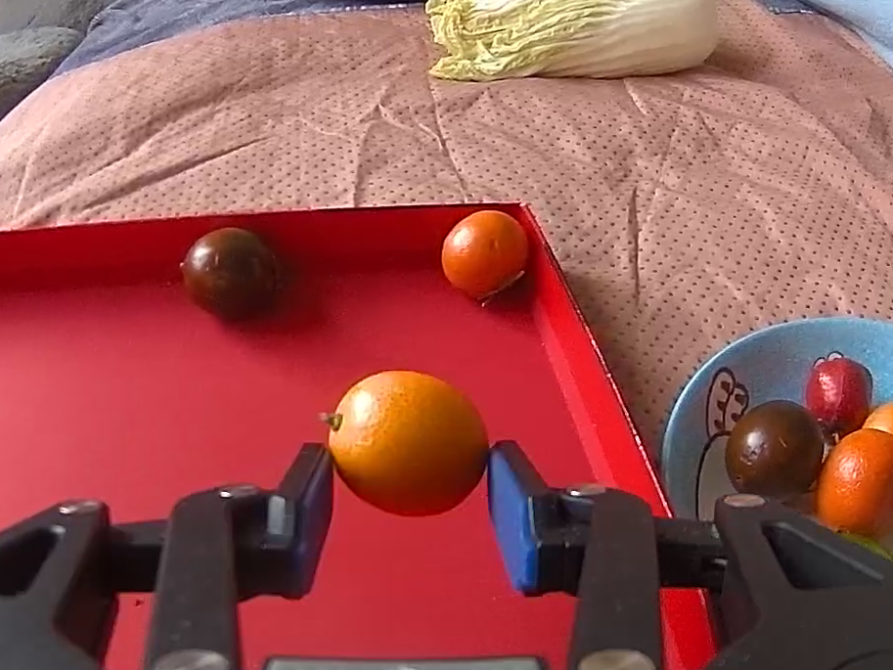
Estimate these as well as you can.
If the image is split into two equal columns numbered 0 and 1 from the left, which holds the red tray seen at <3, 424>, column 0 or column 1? column 0
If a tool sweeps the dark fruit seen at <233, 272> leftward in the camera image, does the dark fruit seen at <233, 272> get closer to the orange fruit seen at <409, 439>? no
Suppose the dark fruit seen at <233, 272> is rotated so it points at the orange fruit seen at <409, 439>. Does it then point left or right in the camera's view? right
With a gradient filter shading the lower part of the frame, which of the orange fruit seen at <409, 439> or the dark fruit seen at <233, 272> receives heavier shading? the orange fruit
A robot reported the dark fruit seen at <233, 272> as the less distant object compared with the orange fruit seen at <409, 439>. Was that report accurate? no
